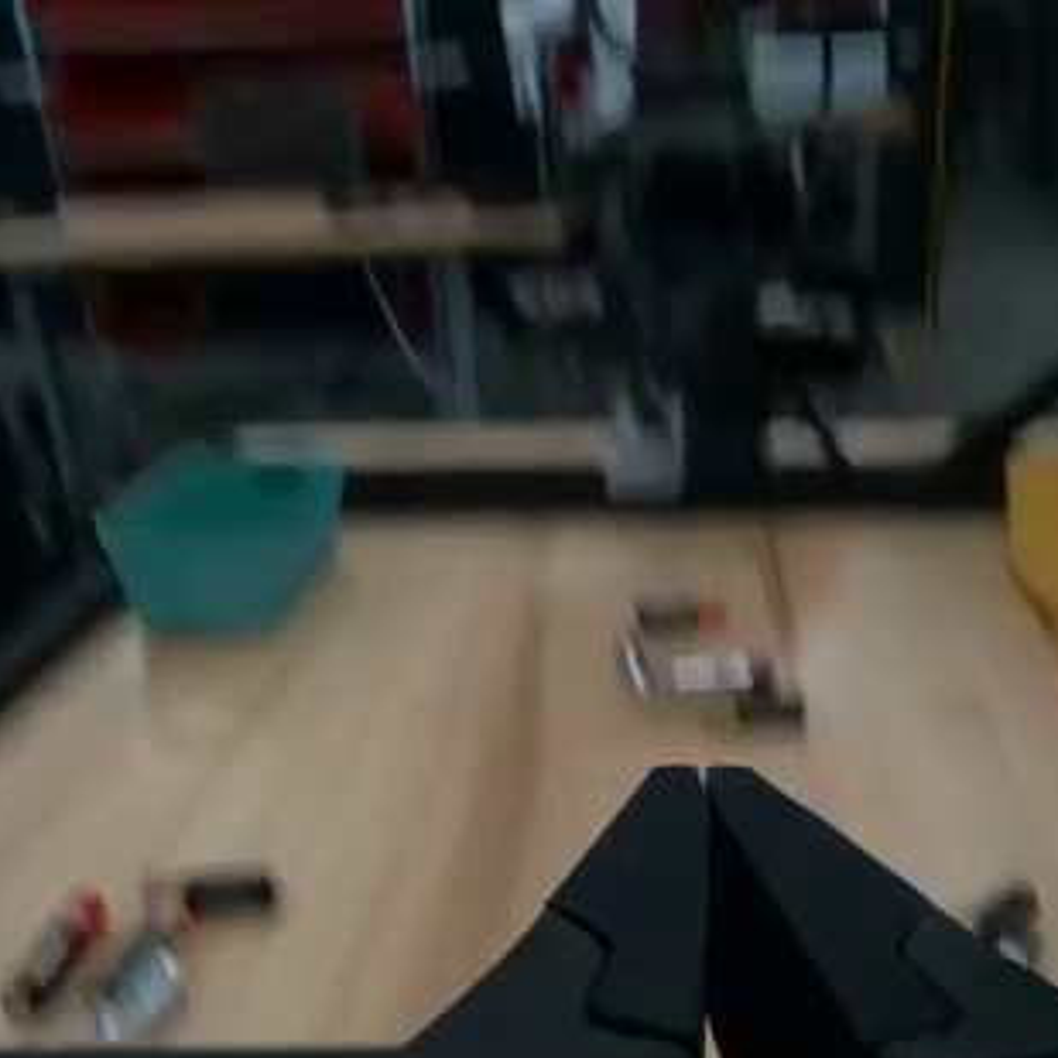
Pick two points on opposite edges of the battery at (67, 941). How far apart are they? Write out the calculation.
True span ≈ 4.7 cm
Edges: (13, 1014), (99, 899)
Span in pixels = √((99 - 13)² + (1014 - 899)²) = 144 px
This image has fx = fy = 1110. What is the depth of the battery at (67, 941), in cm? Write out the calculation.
Distance = focal length × true span / span in pixels = 1110 × 4.7 / 144 = 36.2 cm
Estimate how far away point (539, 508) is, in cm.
76.0
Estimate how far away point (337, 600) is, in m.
0.651
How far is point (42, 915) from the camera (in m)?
0.414
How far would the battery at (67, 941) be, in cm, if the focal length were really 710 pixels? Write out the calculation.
Distance = focal length × true span / span in pixels = 710 × 4.7 / 144 = 23.2 cm
